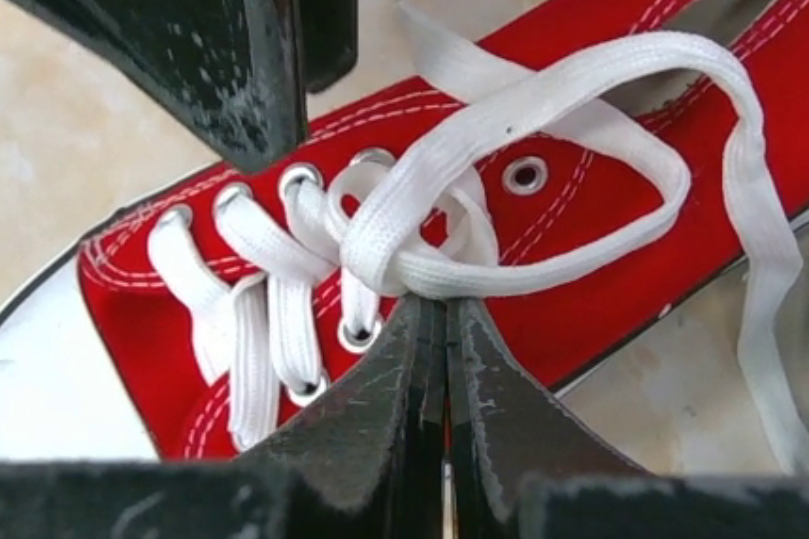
Q1. The red canvas shoe near (557, 179): which way does the white shoelace near (257, 345) have to move to get there, right or left?
A1. right

Q2. Starting from the red canvas shoe near (557, 179), which way in the image do you go to reach the white shoelace near (257, 345): up or down?
A2. down

